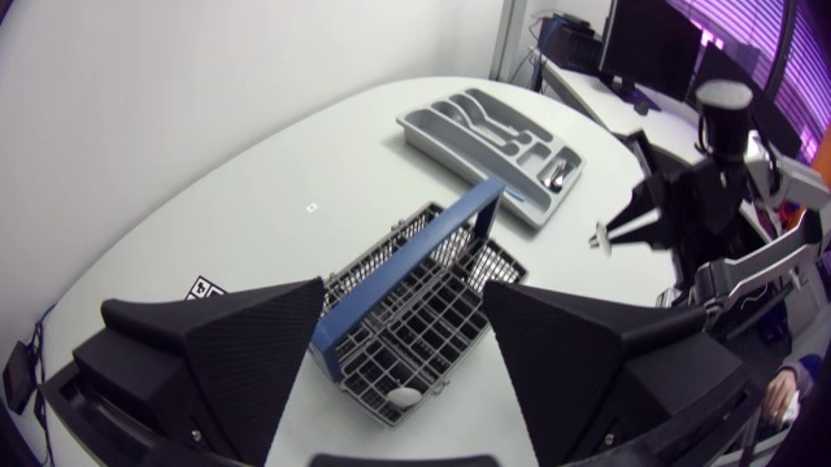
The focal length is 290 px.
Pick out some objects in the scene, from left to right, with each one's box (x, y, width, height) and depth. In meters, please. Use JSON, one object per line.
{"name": "dishwasher cutlery basket", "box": [310, 180, 217, 245], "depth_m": 0.256}
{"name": "gray cutlery tray", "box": [397, 88, 189, 142], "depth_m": 0.571}
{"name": "metal spoon", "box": [538, 160, 28, 28], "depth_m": 0.567}
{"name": "metal spoon", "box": [548, 162, 26, 31], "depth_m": 0.552}

